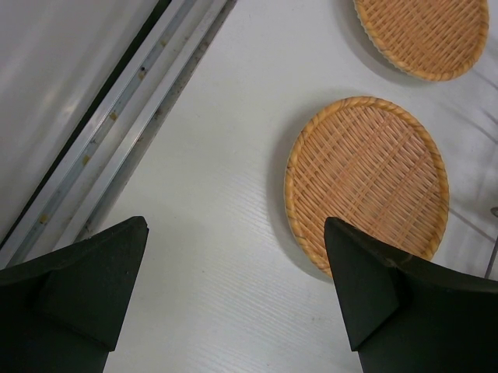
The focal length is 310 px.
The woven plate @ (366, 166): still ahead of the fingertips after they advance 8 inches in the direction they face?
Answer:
No
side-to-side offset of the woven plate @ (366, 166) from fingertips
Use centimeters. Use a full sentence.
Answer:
To line the gripper up with the woven plate @ (366, 166), it needs to move 11.4 centimeters right.
